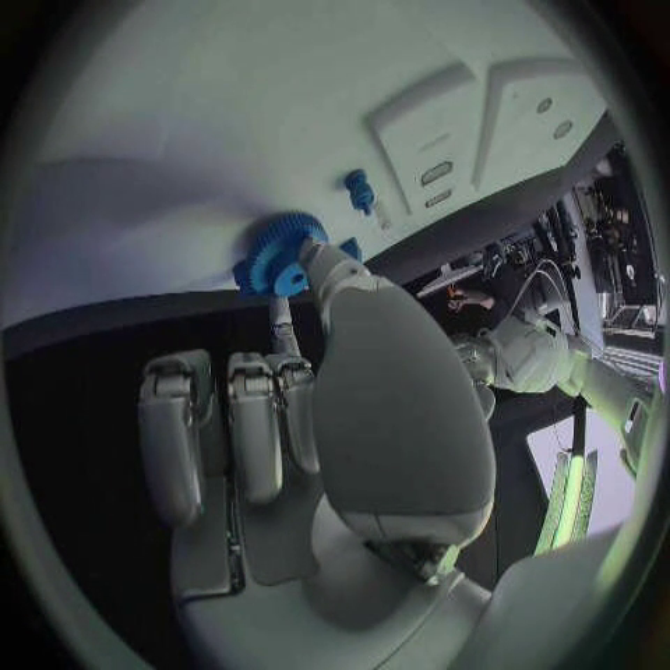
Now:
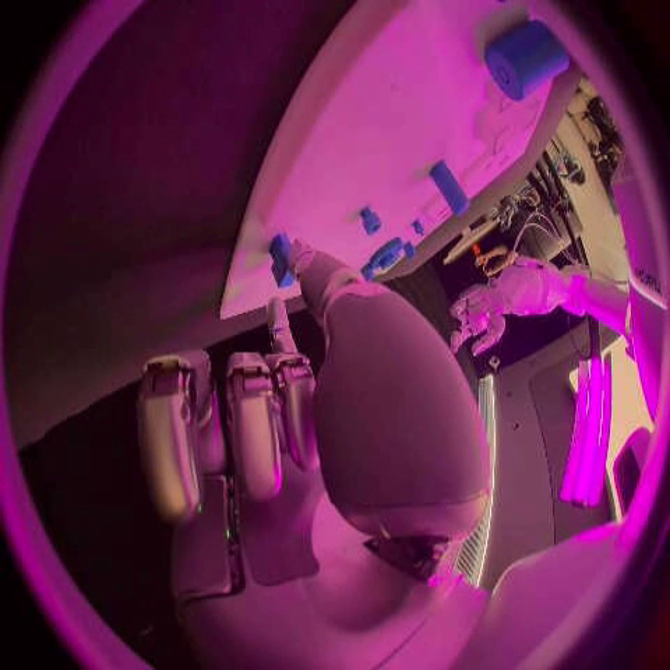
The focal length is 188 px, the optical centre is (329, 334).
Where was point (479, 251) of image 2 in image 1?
[456, 294]
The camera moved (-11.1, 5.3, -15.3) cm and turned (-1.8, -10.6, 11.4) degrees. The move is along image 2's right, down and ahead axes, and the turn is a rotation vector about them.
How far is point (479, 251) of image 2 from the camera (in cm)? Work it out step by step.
Match in image 1: (456, 294)
Lens distortion: too large to triangulate
Depth by eye ≈ 161.2 cm
